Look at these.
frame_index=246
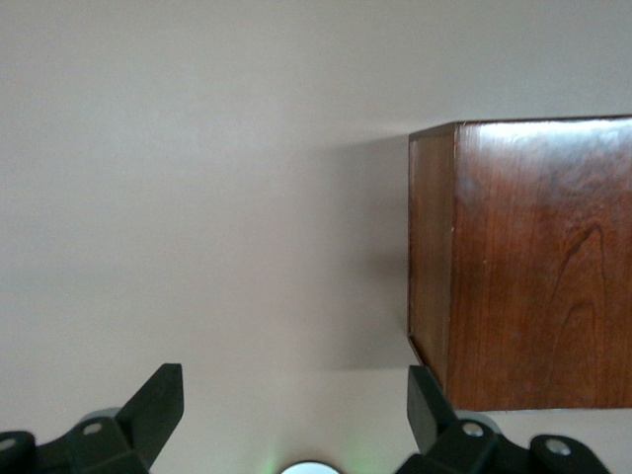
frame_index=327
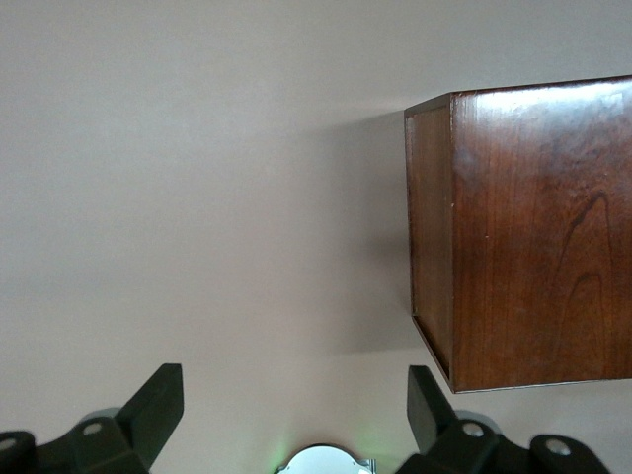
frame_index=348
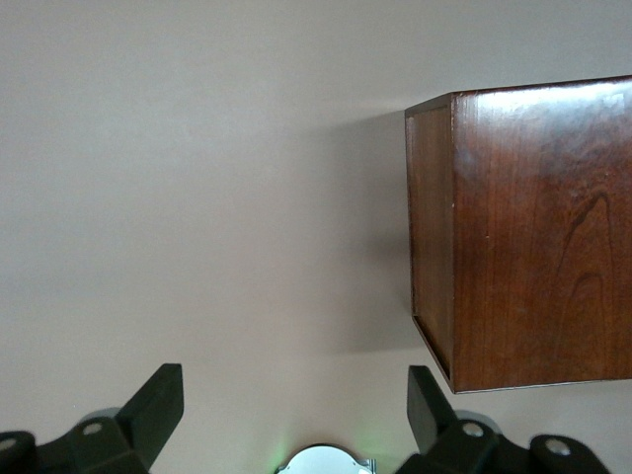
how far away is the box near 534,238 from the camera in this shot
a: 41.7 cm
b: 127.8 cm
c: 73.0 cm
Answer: a
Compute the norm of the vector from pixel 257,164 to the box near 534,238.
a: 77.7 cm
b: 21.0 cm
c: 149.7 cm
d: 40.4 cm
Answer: d
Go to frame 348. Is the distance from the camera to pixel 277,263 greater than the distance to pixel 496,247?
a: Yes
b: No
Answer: a
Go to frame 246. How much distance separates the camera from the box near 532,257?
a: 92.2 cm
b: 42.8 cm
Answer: b
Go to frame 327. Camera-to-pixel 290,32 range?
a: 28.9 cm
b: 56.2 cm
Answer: b
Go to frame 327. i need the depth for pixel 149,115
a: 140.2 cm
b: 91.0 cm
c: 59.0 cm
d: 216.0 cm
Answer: c
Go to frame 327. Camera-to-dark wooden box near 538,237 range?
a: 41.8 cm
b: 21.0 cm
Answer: a
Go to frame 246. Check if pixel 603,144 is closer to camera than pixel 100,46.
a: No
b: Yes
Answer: b
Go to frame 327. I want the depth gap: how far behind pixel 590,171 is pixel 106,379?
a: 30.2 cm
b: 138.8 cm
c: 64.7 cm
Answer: a
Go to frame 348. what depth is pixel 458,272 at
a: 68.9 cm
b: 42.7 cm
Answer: b
